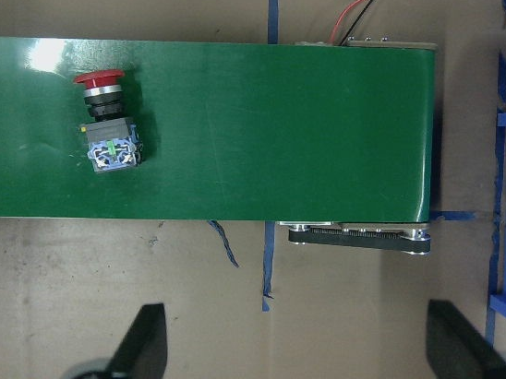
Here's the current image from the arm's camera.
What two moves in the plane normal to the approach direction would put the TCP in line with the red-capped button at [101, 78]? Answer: Left: 14 cm / up: 10 cm.
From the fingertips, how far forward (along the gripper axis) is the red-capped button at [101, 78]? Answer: 19 cm.
